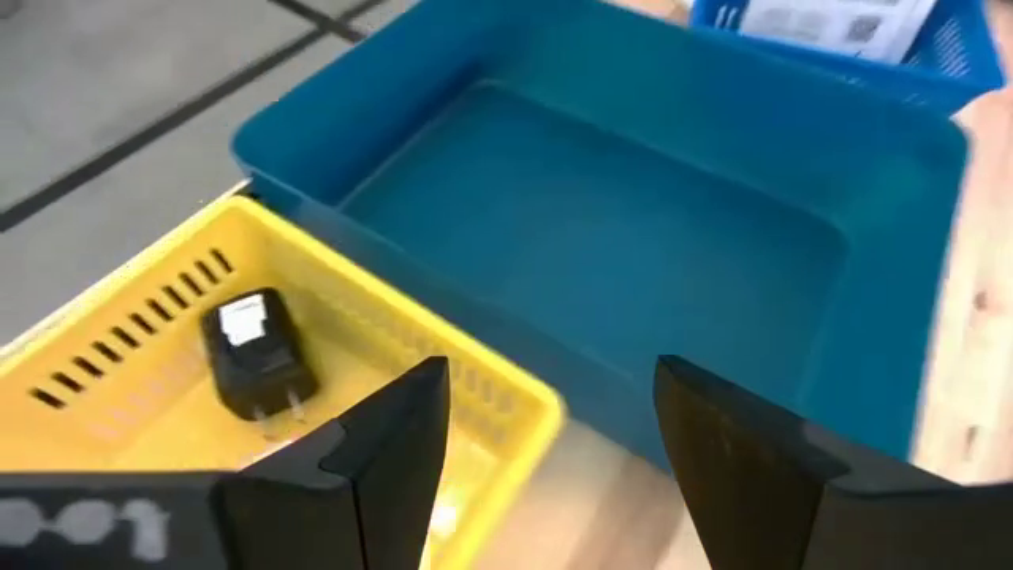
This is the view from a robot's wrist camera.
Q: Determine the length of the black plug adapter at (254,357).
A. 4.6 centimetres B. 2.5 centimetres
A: A. 4.6 centimetres
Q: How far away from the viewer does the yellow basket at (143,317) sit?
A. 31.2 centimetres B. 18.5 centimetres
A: B. 18.5 centimetres
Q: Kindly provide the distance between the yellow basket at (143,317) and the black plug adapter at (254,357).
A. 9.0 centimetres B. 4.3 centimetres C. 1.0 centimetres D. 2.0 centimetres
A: B. 4.3 centimetres
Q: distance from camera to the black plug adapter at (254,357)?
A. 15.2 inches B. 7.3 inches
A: B. 7.3 inches
